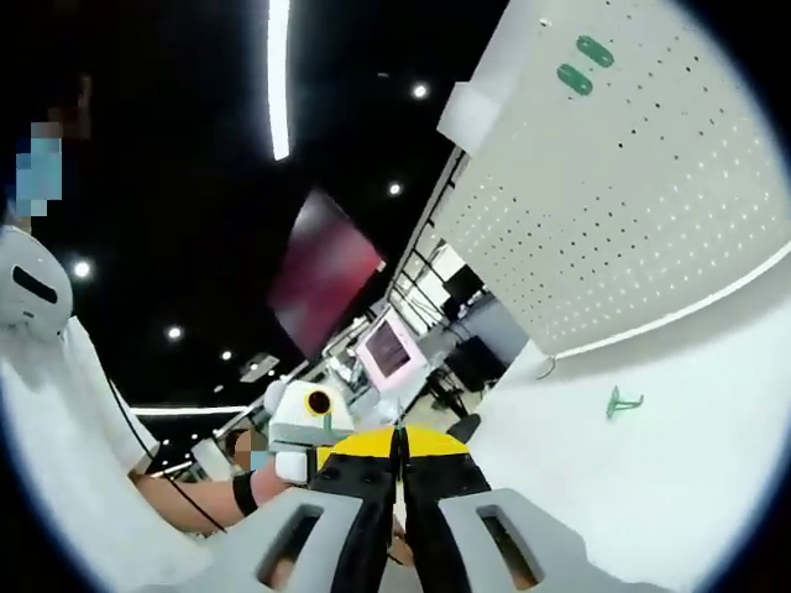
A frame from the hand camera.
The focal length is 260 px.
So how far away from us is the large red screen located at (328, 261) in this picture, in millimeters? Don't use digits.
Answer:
Seven hundred seventy-two millimetres.
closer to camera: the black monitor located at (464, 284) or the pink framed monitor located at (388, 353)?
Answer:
The pink framed monitor.
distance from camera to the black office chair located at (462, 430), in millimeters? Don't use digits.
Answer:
Four hundred seventy-nine millimetres.
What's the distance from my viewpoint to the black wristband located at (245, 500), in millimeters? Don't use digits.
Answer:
One hundred seventy-eight millimetres.
